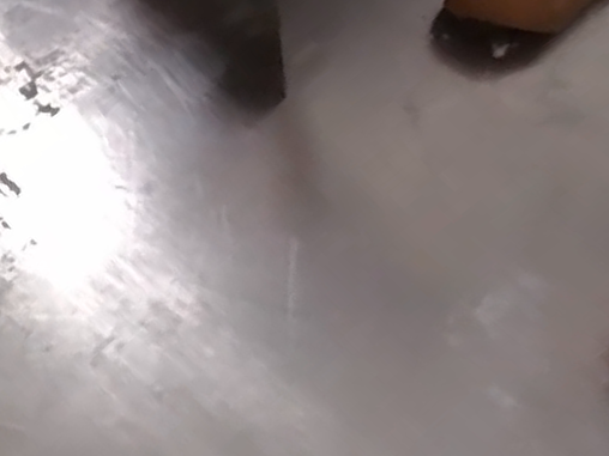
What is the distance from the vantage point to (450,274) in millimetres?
326

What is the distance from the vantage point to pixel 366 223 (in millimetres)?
327

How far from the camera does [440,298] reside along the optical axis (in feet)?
1.047

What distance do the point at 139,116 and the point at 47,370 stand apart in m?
0.102

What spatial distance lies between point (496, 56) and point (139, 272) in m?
0.188

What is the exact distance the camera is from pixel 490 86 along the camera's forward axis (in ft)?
1.266

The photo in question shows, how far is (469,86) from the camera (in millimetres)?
383

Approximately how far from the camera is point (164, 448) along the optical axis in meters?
0.278

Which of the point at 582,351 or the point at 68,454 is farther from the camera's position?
the point at 582,351

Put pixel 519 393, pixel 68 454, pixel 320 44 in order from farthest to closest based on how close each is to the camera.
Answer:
pixel 320 44
pixel 519 393
pixel 68 454

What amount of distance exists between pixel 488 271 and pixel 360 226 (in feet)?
0.157

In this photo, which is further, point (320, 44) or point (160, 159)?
point (320, 44)

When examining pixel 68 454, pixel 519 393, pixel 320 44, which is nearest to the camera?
pixel 68 454

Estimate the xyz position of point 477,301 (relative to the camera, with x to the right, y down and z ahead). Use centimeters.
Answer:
(5.9, 2.4, 32.2)

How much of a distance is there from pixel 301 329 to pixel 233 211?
0.049 metres

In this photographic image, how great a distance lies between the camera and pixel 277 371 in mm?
295

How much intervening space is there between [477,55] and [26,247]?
20.9 cm

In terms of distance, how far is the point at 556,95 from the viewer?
1.266 feet

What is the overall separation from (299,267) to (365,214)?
0.035 metres

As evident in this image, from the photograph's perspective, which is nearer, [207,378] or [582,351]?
[207,378]

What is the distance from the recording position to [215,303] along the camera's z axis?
0.302 m

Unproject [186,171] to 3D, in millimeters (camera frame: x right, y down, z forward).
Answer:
(-45, -21, 323)

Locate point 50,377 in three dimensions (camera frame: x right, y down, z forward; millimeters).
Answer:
(-82, 48, 281)
